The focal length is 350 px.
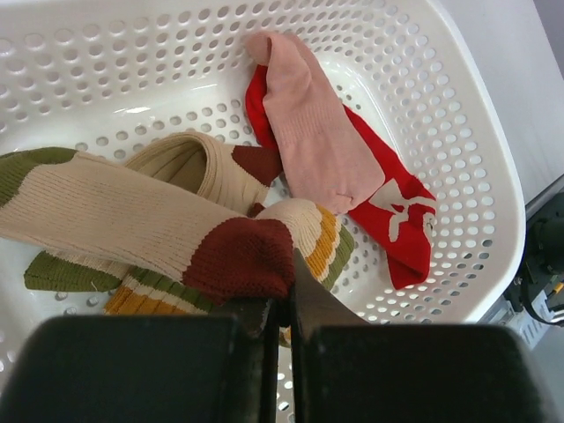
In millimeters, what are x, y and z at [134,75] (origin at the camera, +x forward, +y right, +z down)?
(199, -89, -80)

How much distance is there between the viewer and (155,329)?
3.4cm

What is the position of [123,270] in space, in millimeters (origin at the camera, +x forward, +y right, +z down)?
(180, -86, 30)

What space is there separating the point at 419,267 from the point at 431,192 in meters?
0.085

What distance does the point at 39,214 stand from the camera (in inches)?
5.26

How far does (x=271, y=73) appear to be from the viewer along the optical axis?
22.1 centimetres

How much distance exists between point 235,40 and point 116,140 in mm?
97

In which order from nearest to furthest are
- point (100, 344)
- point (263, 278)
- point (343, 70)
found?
point (100, 344)
point (263, 278)
point (343, 70)

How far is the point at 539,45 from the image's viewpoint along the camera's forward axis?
51.2 centimetres

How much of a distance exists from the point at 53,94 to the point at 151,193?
0.094 meters

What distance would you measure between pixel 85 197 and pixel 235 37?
13.9 cm

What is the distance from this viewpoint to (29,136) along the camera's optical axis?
0.187 metres

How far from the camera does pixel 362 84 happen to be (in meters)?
0.314

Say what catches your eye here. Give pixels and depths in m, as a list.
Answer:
- pink sock (312, 131): 0.249 m
- olive-toed cream sock (88, 208): 0.137 m
- red sock (389, 211): 0.279 m

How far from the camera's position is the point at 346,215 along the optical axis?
0.927ft

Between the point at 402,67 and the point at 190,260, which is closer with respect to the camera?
the point at 190,260

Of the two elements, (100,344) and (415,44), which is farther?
(415,44)

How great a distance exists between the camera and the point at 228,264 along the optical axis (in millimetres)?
107
